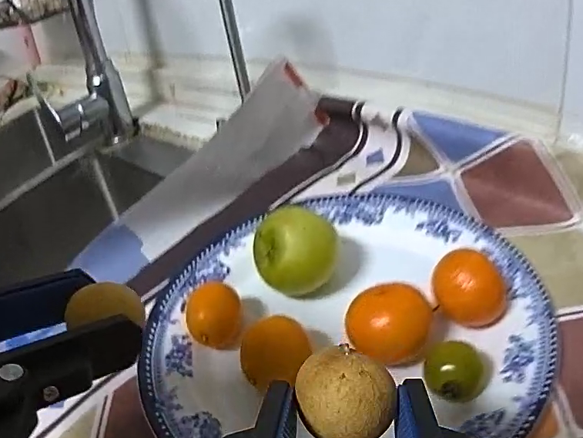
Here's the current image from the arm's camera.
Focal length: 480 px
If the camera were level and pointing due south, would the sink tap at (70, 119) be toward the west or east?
East
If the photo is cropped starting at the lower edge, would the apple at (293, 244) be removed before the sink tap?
Yes
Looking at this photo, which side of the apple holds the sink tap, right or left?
Left
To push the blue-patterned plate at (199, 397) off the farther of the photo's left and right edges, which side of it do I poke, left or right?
Left
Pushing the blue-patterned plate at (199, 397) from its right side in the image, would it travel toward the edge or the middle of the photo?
The edge
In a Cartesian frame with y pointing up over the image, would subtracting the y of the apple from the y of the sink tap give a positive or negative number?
Positive
